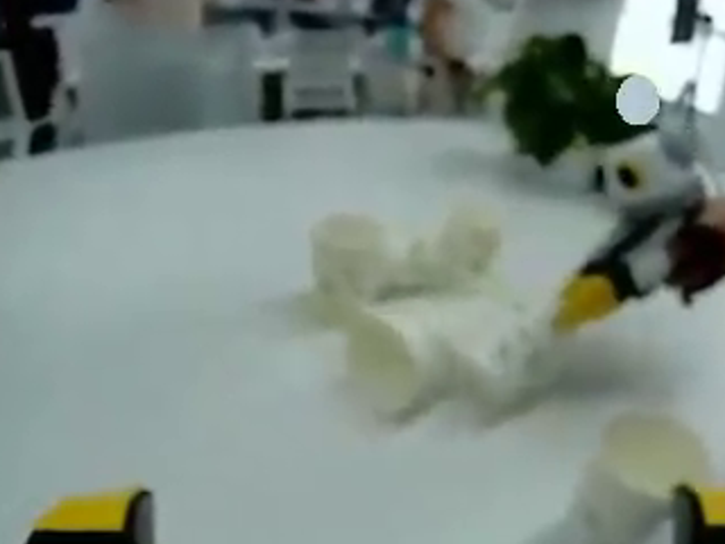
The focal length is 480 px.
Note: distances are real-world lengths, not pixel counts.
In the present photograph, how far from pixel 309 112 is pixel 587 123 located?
2405mm

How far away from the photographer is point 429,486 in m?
0.294

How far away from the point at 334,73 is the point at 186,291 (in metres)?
2.763

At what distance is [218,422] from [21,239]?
1.535 feet

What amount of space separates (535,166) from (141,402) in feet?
3.338

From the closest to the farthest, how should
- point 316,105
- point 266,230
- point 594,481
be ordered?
point 594,481 < point 266,230 < point 316,105

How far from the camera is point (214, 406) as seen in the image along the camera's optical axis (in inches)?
13.50

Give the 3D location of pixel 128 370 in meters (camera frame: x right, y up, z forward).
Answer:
(-0.198, -0.080, 0.365)

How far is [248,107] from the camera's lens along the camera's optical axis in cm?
117.2

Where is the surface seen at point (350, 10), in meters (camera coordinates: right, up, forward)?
(-0.189, 2.998, 4.964)

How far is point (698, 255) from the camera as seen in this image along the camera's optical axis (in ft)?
1.106

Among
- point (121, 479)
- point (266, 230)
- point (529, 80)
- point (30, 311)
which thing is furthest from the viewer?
point (529, 80)

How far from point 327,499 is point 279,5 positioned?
5327 millimetres

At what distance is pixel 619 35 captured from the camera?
4651 mm

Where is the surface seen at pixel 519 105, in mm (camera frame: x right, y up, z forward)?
(304, 329, 872)

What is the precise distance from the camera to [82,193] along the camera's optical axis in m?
0.711

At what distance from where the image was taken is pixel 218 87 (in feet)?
3.668

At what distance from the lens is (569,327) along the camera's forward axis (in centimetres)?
33.3

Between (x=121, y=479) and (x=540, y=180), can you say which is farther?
(x=540, y=180)

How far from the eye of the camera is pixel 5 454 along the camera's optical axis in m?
0.264

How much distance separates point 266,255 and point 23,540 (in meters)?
0.412

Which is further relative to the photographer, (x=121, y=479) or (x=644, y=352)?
(x=644, y=352)
